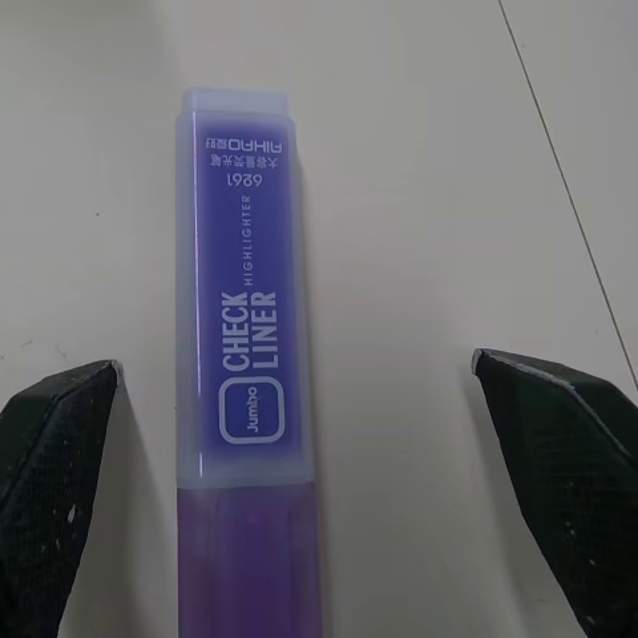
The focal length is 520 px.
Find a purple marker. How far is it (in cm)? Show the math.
Pixel: (247, 512)
Opposite edges: (177, 365), (307, 362)
Size in the image = sqrt((307 - 177)**2 + (365 - 362)**2) = 130 px
Real size ~ 2.3 cm
Depth = focal length * real size / size in the image = 520 * 2.3 / 130 = 9.2 cm
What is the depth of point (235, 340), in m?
0.091
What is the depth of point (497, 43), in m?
0.144
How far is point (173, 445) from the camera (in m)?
0.100
